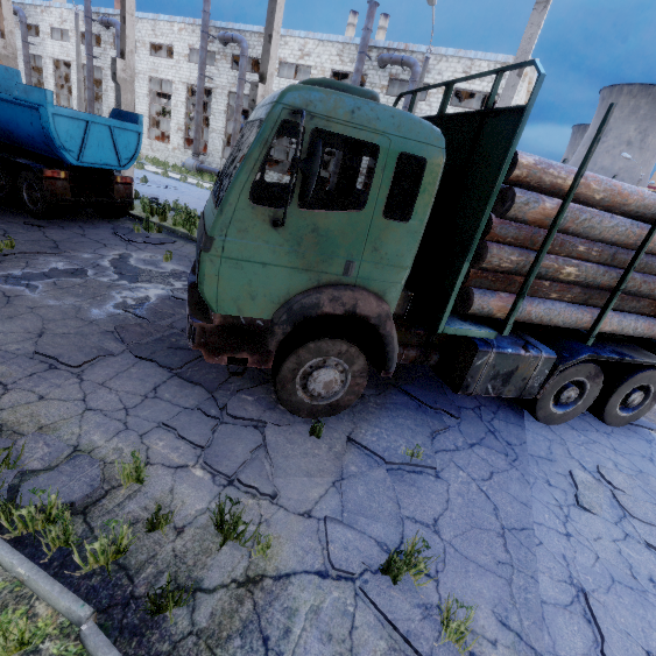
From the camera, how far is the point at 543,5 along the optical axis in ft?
28.9

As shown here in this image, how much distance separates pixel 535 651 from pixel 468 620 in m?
0.70

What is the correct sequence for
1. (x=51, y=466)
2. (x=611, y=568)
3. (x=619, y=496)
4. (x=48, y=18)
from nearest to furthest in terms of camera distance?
(x=51, y=466) → (x=611, y=568) → (x=619, y=496) → (x=48, y=18)

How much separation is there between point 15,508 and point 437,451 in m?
4.63

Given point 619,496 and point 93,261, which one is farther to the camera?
point 93,261

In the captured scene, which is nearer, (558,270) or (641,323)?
(558,270)

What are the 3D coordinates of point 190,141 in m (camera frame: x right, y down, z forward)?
(-14.05, -18.76, 38.25)

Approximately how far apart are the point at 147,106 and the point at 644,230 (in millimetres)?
41829

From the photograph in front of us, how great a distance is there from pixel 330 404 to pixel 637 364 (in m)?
5.64

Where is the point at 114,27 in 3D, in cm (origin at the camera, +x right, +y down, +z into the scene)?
(-1871, -2611, 3317)

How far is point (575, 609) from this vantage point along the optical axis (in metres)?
3.39

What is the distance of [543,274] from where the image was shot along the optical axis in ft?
15.5

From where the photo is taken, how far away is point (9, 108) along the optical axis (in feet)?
31.9

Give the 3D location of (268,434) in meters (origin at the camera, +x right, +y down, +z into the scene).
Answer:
(-0.74, 1.30, 4.45)

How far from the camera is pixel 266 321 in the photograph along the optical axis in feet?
13.7

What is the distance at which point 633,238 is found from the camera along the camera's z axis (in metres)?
4.85

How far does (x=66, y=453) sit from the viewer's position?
140 inches

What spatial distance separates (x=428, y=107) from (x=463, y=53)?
10.9 ft

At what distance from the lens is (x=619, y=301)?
555 centimetres

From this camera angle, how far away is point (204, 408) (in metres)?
4.66

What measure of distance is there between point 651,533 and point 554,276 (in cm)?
336

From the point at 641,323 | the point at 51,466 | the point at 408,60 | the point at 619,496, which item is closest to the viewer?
the point at 51,466

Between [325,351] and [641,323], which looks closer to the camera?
[325,351]
